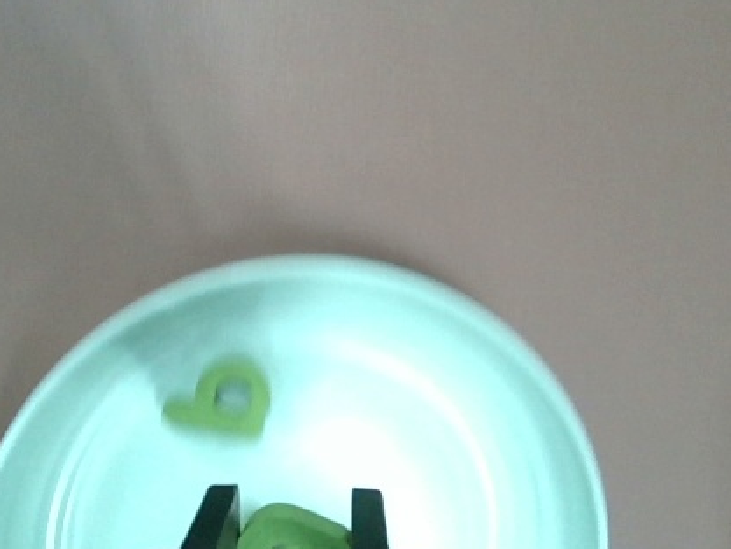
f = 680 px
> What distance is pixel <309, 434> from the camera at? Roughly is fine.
222mm.
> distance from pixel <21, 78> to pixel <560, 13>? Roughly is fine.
175mm.
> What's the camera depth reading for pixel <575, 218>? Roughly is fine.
239mm.
